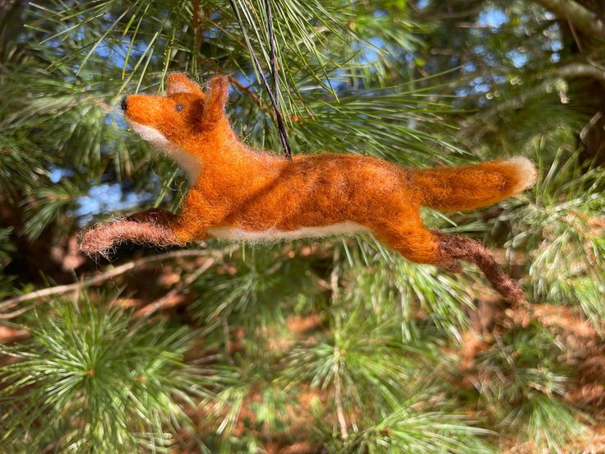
Query: Depth reading at the surface at <404, 141> (centimetres)? A rough figure will do. Leave out the unit.
Result: 26
Query: what depth is the felted fox ornament at
Measure in centimetres. A rough figure will do. Leave out the unit.
Result: 19
Query: Where along the depth axis is the surface at <360, 179>, counting from the camera (centimetres)? A rough figure will do. Leave out the unit.
Result: 19
Query: Distance of the surface at <449, 199> from the lens (centimetres)? A rough figure will do. Leave out the unit.
Result: 19
Query: Measure the straight-line distance from the surface at <413, 220> to the felted fox ornament seen at <300, 188>. Measure in centimetres. A rough figure will do. Leave out the unit.
Result: 4
Query: please estimate depth for the surface at <413, 220>
Measure in centimetres. A rough figure will do. Leave out the unit.
Result: 19
